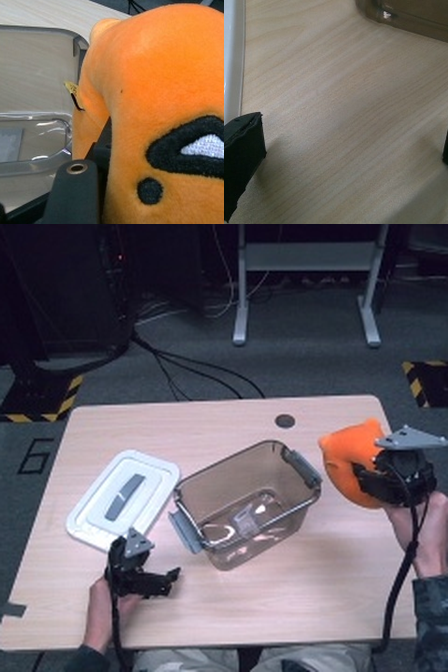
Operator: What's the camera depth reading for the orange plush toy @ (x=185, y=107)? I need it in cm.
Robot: approximately 6.4 centimetres
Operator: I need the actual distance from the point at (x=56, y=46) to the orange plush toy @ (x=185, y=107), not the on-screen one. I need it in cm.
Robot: approximately 23.5 centimetres
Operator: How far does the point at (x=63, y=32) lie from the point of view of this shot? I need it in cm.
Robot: approximately 26.3 centimetres
